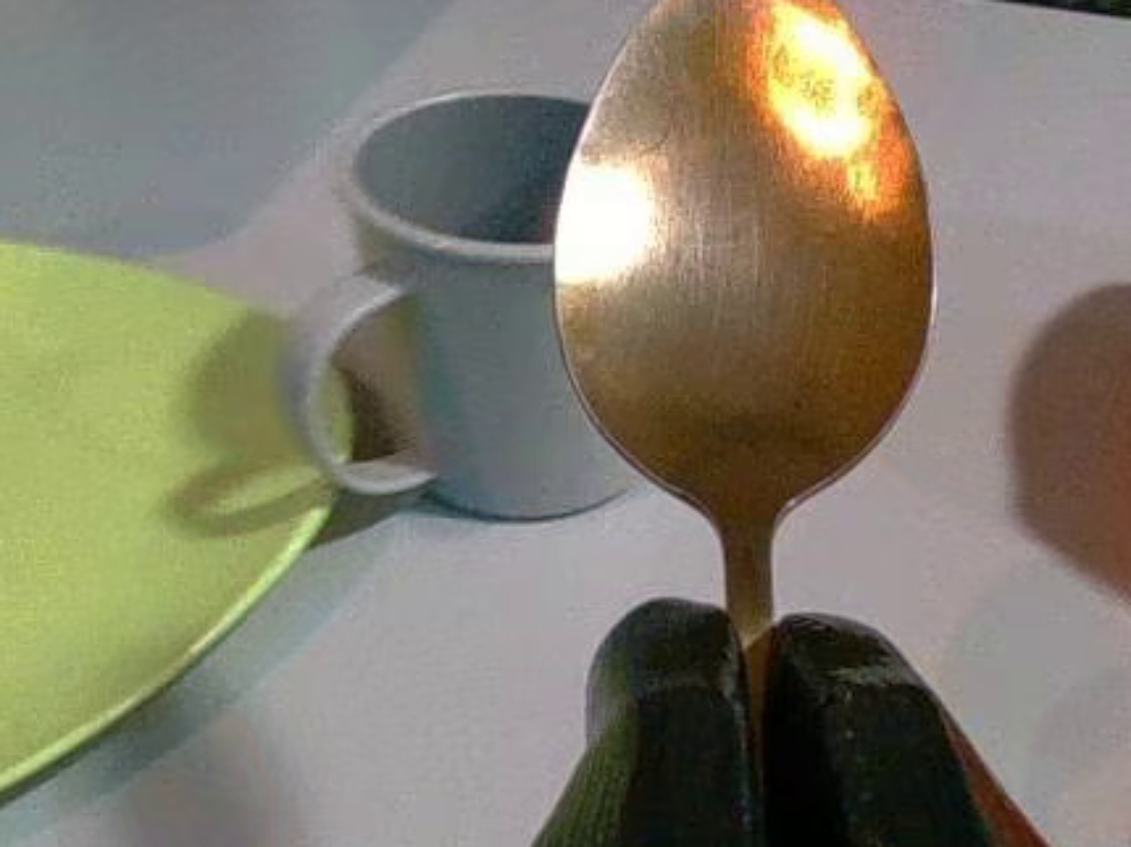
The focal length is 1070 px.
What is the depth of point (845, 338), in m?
0.116
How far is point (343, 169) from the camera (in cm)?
22.8
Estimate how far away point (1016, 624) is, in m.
0.252
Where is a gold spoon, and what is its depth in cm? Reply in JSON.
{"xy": [745, 227], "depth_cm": 11.4}
